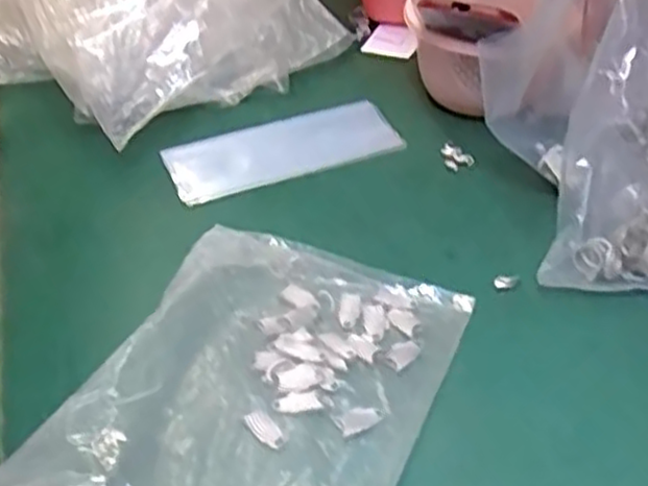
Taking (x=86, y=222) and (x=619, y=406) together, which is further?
(x=86, y=222)

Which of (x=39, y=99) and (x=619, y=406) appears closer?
(x=619, y=406)

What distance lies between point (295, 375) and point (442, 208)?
0.696 feet

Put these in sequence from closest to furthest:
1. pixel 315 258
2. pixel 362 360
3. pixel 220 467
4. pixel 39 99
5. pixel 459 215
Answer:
pixel 220 467 < pixel 362 360 < pixel 315 258 < pixel 459 215 < pixel 39 99

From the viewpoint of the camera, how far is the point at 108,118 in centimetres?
61.4

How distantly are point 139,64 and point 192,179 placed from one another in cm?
10.9

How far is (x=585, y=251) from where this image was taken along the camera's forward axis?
53.4cm

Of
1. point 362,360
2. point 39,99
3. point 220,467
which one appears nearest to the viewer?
point 220,467

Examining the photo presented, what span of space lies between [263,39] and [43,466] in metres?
0.478

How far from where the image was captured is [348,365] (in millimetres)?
477

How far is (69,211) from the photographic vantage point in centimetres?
60.5

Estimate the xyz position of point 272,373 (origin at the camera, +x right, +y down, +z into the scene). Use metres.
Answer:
(-0.032, 0.082, 0.473)

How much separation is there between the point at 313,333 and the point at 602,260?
0.209m

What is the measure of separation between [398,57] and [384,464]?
474 mm

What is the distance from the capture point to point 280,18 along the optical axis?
2.379 ft

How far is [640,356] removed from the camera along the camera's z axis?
19.44 inches

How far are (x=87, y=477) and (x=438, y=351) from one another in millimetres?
243

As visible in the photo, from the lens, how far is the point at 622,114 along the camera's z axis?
20.44 inches

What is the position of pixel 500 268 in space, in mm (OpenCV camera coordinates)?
(127, 19, 554)

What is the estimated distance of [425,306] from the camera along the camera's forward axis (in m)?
0.518

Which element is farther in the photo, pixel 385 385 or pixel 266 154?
pixel 266 154

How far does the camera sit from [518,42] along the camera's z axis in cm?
56.0

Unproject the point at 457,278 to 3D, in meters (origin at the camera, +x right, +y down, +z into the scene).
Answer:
(0.095, 0.026, 0.544)
